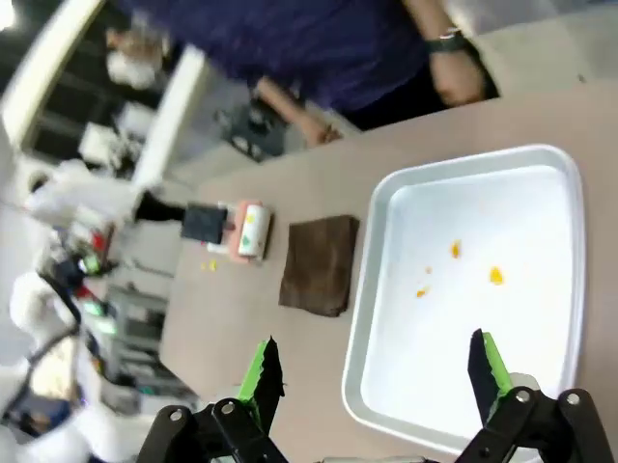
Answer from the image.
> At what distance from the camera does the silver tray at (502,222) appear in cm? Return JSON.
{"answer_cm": 37.4}
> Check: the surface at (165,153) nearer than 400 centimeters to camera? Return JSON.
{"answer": true}
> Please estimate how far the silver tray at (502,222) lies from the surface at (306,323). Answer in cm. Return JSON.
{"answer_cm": 34.7}
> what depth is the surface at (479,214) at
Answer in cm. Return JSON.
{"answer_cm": 40.1}
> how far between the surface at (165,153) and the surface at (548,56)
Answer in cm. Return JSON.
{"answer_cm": 188.7}
